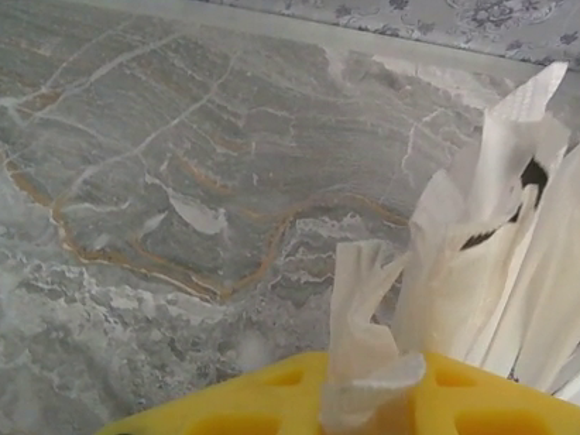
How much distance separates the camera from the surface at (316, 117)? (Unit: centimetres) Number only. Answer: 29.1
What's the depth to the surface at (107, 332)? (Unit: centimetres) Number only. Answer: 24.7
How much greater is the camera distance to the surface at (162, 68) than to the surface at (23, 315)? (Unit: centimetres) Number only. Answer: 3.8
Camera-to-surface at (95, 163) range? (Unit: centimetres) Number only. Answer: 26.4
